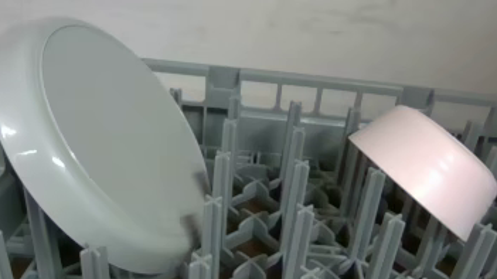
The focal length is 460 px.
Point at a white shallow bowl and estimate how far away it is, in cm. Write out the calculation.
Position in the image: (101, 139)
Opposite edges: (6, 31), (188, 250)
Span in the image = sqrt((188 - 6)**2 + (250 - 31)**2) = 285 px
True span ~ 16.6 cm
Depth = focal length * true span / span in the image = 460 * 16.6 / 285 = 26.8 cm
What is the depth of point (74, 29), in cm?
29.4
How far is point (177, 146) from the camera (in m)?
0.348
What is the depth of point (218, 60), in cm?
60.5
